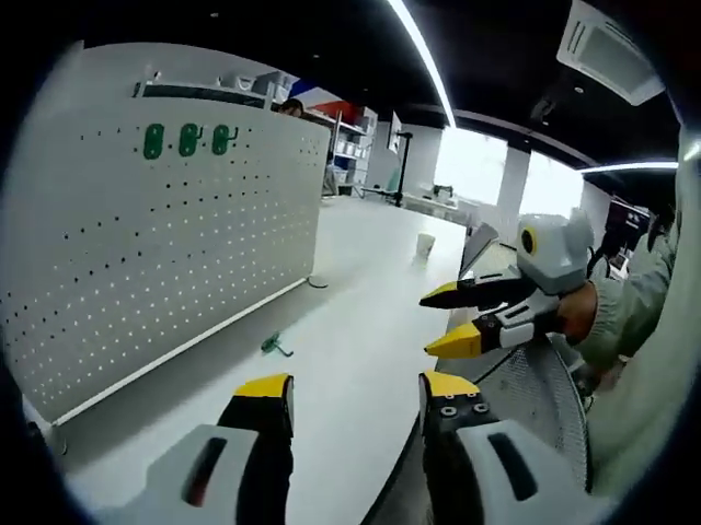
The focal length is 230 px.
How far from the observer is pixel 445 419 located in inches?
2.42

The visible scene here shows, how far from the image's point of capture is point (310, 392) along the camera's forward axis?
11.26 inches

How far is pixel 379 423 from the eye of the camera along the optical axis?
25.2 cm

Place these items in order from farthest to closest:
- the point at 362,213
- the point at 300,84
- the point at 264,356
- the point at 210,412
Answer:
the point at 300,84
the point at 362,213
the point at 264,356
the point at 210,412

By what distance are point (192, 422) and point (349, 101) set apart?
5.533 metres

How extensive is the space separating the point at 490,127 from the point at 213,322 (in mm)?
6279

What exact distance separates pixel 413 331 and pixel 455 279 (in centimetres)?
36.3

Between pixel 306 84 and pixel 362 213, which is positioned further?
pixel 306 84

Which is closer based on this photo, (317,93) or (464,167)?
(317,93)

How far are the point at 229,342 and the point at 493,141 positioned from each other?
635.5cm

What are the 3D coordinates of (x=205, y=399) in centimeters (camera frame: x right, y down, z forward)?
(-20.0, 17.8, 22.6)

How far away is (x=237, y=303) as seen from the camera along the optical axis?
0.383 meters

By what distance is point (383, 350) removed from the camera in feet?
1.277

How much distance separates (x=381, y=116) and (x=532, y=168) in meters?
4.104

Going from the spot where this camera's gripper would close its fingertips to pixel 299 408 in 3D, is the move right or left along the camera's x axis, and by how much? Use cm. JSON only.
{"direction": "left", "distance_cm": 6.9}

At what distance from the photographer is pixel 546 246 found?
0.480 ft

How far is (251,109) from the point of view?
0.866ft

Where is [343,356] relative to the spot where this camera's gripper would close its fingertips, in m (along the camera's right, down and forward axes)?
(-0.015, 0.096, 0.239)

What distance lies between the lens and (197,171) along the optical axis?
236 mm

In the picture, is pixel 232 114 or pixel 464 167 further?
pixel 464 167

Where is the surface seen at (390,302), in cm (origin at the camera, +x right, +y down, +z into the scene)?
(8.6, 8.3, 53.9)

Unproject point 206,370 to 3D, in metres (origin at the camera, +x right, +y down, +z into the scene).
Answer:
(-0.221, 0.154, 0.270)

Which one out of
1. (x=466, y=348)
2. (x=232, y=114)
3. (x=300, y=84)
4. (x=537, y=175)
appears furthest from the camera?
(x=537, y=175)

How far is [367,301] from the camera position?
53.2cm

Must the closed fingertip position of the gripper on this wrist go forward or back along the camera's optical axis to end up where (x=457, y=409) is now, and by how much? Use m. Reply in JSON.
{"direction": "back", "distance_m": 0.057}

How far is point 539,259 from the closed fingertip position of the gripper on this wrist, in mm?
179

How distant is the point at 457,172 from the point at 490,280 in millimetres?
5833
